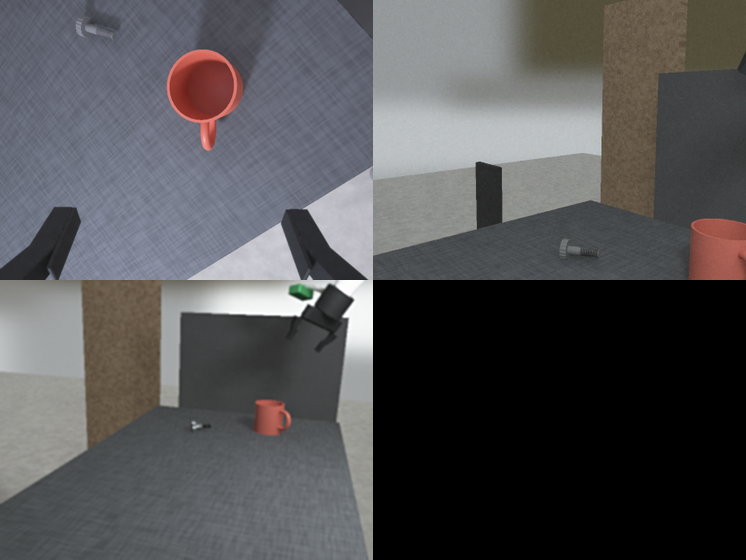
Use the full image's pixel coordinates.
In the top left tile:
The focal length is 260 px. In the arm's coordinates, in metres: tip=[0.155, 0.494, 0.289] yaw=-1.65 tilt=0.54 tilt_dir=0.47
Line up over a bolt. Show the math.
Bolt: pixel (89, 28)
Where the gripper would land: (235, 140)
Offset right in the picture ≈ -0.208 m
Offset up in the picture ≈ 0.149 m
Picture right, in the arm's axes = (cos(yaw), sin(yaw)) = (cos(-1.65), sin(-1.65)) = (-0.079, -0.997)
Picture up, in the arm's axes = (-sin(yaw), cos(yaw)) = (0.997, -0.079)
Move = offset right × picture right + offset up × picture up = -0.208 × (-0.079, -0.997) + 0.149 × (0.997, -0.079) = (0.165, 0.196) m
New position = tip + move = (0.155, 0.494) + (0.165, 0.196) = (0.320, 0.690) m
Distance to move = √(0.165² + 0.196²) = 0.256 m
Lined up before moving (within 0.02 m)? 0.256 ≥ 0.02, so no
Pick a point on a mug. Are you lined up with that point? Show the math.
Mug: pixel (204, 90)
Where the gripper would land: (235, 140)
Offset right in the picture ≈ -0.043 m
Offset up in the picture ≈ 0.066 m
Picture right, in the arm's axes = (cos(yaw), sin(yaw)) = (cos(-1.65), sin(-1.65)) = (-0.079, -0.997)
Picture up, in the arm's axes = (-sin(yaw), cos(yaw)) = (0.997, -0.079)
Move = offset right × picture right + offset up × picture up = -0.043 × (-0.079, -0.997) + 0.066 × (0.997, -0.079) = (0.069, 0.038) m
New position = tip + move = (0.155, 0.494) + (0.069, 0.038) = (0.224, 0.532) m
Distance to move = √(0.069² + 0.038²) = 0.079 m
Lined up (within 0.02 m)? 0.079 ≥ 0.02, so no
